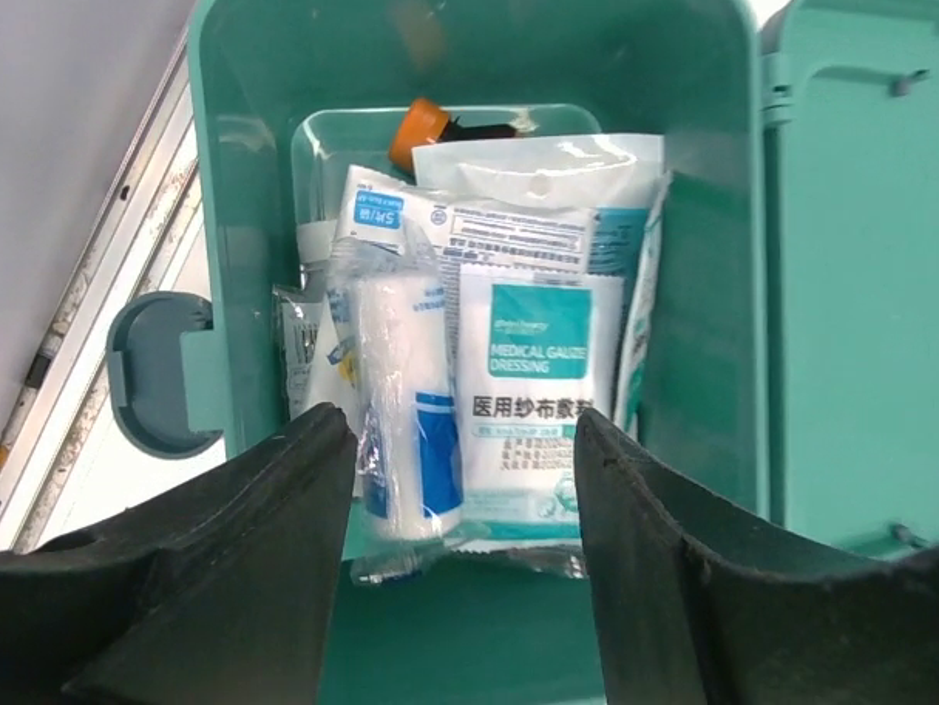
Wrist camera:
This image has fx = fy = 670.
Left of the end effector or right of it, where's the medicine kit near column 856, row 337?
right
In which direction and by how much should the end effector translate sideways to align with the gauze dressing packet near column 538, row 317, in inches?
right 0.9
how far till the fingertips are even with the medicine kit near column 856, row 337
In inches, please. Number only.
3.1
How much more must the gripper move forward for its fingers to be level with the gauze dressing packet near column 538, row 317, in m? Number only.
0.072
